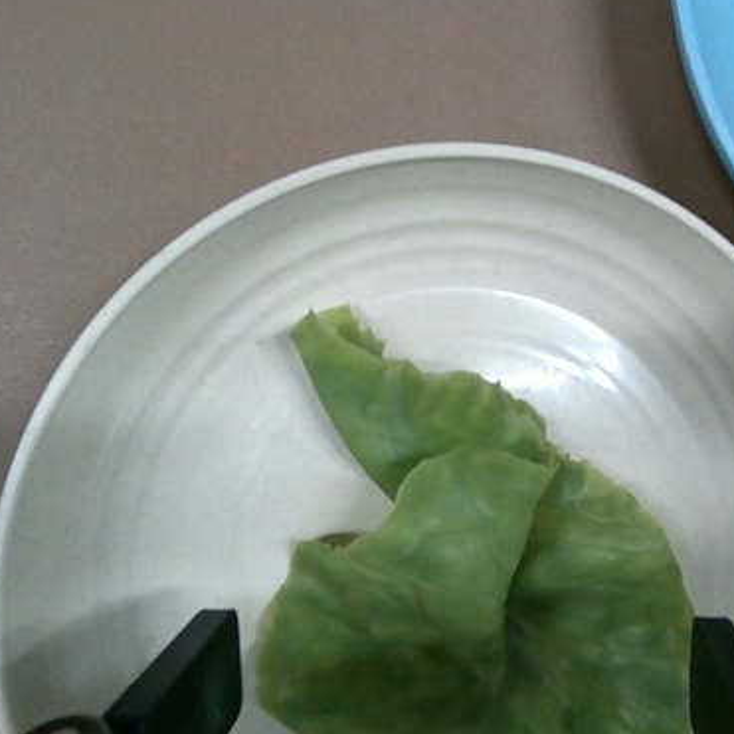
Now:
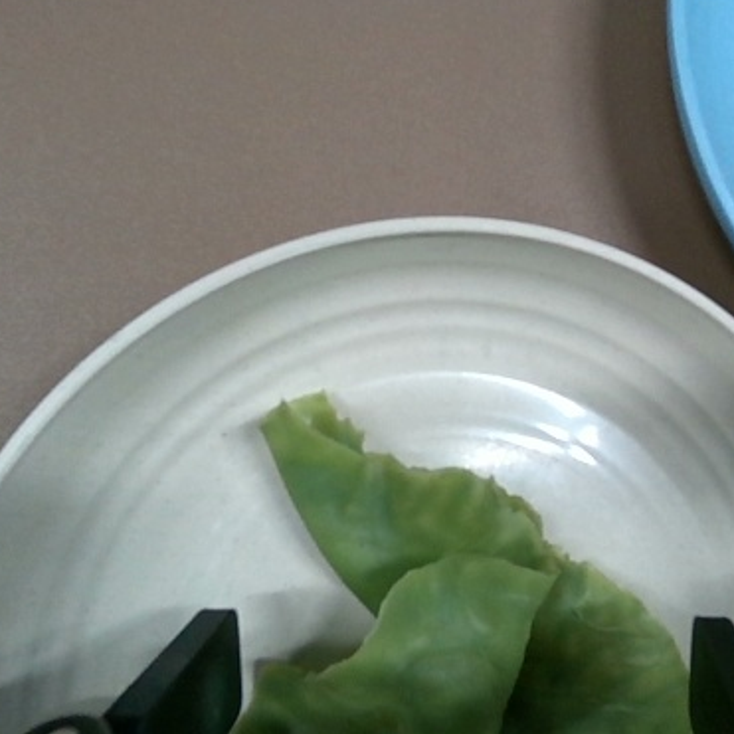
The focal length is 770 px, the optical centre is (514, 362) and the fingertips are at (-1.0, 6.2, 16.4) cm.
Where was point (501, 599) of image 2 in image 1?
[505, 487]
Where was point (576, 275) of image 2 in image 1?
[579, 199]
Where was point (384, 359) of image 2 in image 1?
[402, 274]
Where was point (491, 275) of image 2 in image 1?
[499, 198]
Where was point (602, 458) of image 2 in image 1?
[603, 368]
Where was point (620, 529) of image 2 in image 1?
[618, 434]
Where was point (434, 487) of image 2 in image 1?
[445, 389]
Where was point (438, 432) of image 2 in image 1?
[451, 341]
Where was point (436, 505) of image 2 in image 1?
[447, 405]
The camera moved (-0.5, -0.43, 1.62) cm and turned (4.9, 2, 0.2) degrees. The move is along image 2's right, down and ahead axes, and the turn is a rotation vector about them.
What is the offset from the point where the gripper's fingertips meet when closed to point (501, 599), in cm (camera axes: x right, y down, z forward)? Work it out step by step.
Match in image 1: (505, 487)
Lens distortion: small
Without the rotation = (505, 487) rotated by (-4.9, -2, -0.2) degrees = (478, 556)
Shift in y = 556 - 599 = -43 px
Pixels from centre = 556 - 362 = 194 px
Depth = (focal length * move down - pixels from centre * move ahead) / shift = (770 * (-0.43) - 194 * 1.62) / (-43) = (-331.1 - 314.28) / (-43) = -645.38 / (-43) = 15.0 cm
Right of the camera = (x - centre x) * depth / focal length = (501 - 514) * 15.0 / 770 = -0.3 cm
Down from the camera = (y - centre y) * depth / focal length = (599 - 362) * 15.0 / 770 = 4.6 cm
Offset = (right, down, depth) - fingertips = (-0.3, 4.6, 15.0) - (-1.0, 6.2, 16.4) = (0.7, -1.6, -1.4) cm
Between the fingers? maybe
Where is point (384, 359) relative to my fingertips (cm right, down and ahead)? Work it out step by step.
Match in image 1: (402, 274)
Lens distortion: small
Without the rotation = (402, 274) rotated by (-4.9, -2, -0.2) degrees = (375, 340)
Shift in y = 340 - 359 = -19 px
Pixels from centre = 340 - 362 = -22 px
Depth = (focal length * move down - pixels from centre * move ahead) / shift = (770 * (-0.43) - (-22) * 1.62) / (-19) = (-331.1 - (-35.64)) / (-19) = -295.46 / (-19) = 15.6 cm
Right of the camera = (x - centre x) * depth / focal length = (384 - 514) * 15.6 / 770 = -2.6 cm
Down from the camera = (y - centre y) * depth / focal length = (359 - 362) * 15.6 / 770 = -0.1 cm
Offset = (right, down, depth) - fingertips = (-2.6, -0.1, 15.6) - (-1.0, 6.2, 16.4) = (-1.6, -6.3, -0.8) cm
Between the fingers? no
